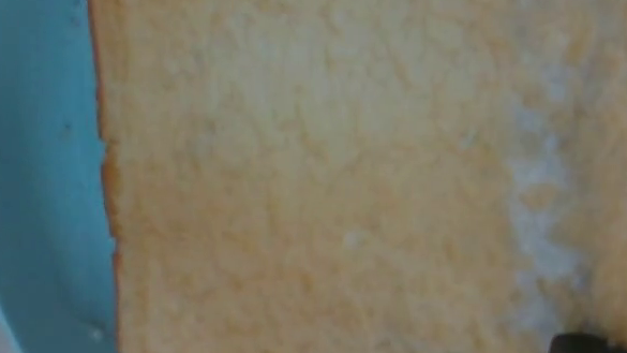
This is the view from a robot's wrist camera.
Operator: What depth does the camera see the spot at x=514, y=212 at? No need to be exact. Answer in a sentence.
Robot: The spot at x=514, y=212 is at a depth of 13 centimetres.
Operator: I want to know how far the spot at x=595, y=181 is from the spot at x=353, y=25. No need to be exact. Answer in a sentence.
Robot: The spot at x=595, y=181 and the spot at x=353, y=25 are 4 centimetres apart.
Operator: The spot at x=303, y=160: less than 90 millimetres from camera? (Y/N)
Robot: N
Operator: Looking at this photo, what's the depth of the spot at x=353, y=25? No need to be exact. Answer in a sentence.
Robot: In camera coordinates, the spot at x=353, y=25 has a depth of 14 centimetres.
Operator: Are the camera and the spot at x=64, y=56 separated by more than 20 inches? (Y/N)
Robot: N
